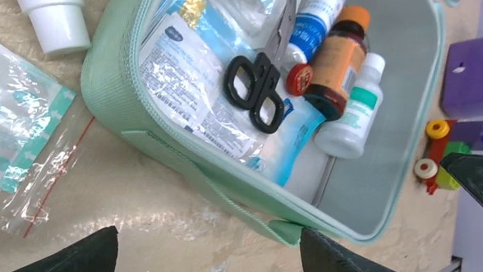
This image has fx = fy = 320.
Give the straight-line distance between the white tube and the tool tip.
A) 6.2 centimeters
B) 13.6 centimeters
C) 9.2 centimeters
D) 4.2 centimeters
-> B
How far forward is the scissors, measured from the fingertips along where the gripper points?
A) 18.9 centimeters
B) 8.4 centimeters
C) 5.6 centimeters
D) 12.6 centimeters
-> D
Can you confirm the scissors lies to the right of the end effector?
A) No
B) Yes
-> B
